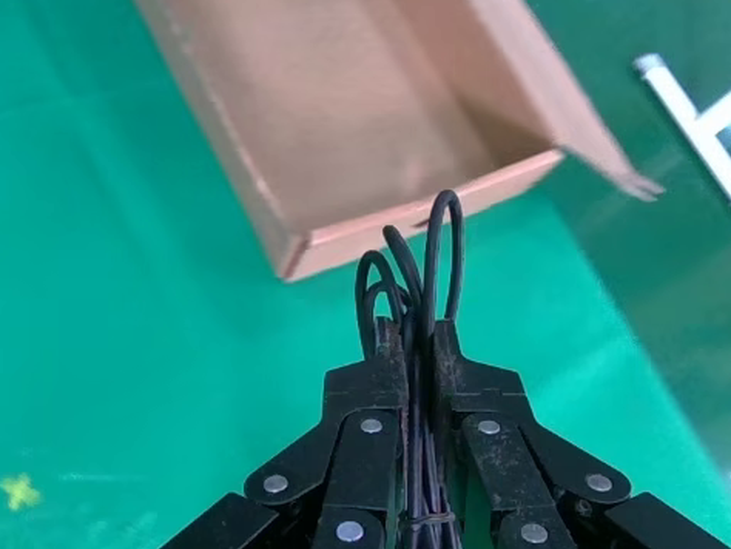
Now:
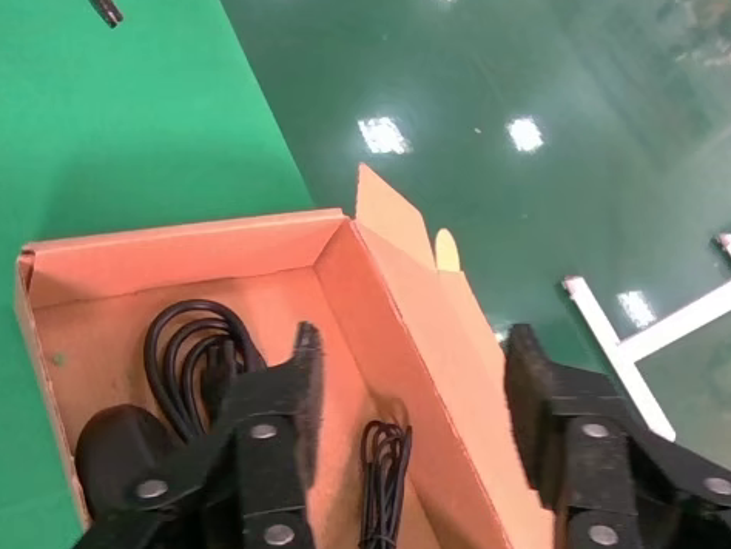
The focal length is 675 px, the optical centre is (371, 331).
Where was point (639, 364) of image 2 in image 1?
[720, 136]
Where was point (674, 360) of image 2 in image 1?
out of view
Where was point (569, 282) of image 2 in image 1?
[643, 61]
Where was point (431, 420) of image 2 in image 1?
[459, 20]
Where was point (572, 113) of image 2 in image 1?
out of view
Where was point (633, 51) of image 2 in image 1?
out of view
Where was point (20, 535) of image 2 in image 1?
[144, 103]
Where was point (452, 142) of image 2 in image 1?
out of view
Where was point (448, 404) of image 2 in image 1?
[471, 0]
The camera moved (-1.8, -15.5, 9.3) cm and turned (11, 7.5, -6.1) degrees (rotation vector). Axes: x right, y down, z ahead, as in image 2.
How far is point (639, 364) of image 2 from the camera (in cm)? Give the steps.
In image 1: (720, 136)
Lens distortion: small
Corrected for the turn = (720, 136) rotated by (-11, -7.5, 6.1) degrees = (616, 307)
Shift in y = 307 - 364 = -57 px
Pixels from centre = 307 - 331 = -24 px
Depth = (focal length · move down - pixels from centre · move ahead) / shift = (675 · (-15.5) - (-24) · 9.3) / (-57) = (-10462.5 - (-223.2)) / (-57) = -10239.3 / (-57) = 179.6 cm
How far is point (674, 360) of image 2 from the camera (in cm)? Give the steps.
In image 1: out of view, so can't triangulate
Depth ≈ 191.3 cm
